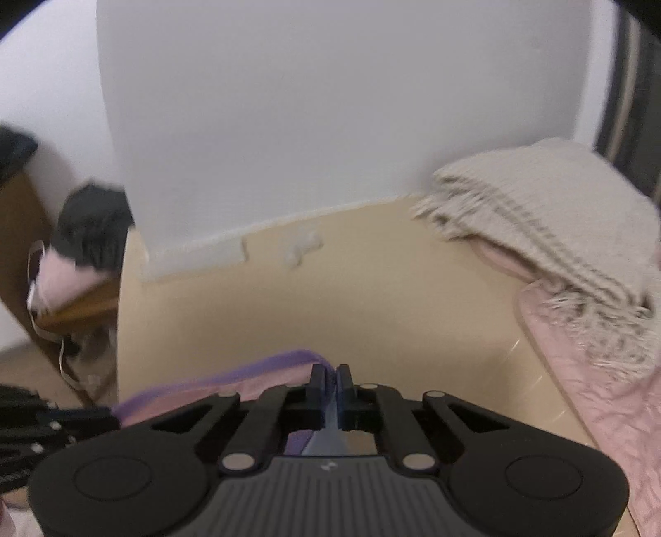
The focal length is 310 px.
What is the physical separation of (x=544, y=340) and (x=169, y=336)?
0.326 metres

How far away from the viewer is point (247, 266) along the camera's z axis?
28.6 cm

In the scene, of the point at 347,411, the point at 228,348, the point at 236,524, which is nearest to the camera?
the point at 236,524

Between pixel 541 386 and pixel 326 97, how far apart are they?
332 mm

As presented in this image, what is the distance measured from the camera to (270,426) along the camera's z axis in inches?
2.81

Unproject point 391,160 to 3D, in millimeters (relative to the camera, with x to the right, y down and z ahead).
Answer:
(75, -172, 351)

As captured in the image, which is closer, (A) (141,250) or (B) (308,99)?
(B) (308,99)

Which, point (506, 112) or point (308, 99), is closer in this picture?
point (308, 99)

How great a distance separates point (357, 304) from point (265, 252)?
110 millimetres

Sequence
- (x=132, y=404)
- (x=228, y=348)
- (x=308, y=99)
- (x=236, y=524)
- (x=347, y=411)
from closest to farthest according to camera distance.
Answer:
(x=236, y=524), (x=347, y=411), (x=132, y=404), (x=228, y=348), (x=308, y=99)

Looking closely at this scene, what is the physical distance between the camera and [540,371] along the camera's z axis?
20.9cm

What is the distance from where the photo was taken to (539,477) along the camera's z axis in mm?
42

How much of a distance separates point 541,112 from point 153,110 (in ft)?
1.965

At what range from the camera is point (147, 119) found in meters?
0.202

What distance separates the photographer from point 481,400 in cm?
19.3

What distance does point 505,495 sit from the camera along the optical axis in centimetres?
4.0

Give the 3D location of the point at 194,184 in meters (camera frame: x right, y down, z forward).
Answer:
(-0.135, -0.114, 0.267)

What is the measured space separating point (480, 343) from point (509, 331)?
0.036 m

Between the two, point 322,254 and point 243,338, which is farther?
point 322,254

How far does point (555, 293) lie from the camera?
263 millimetres

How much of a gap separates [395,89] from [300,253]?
0.716ft

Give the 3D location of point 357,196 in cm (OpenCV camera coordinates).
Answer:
(3.2, -12.8, 36.6)

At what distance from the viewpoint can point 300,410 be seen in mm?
93
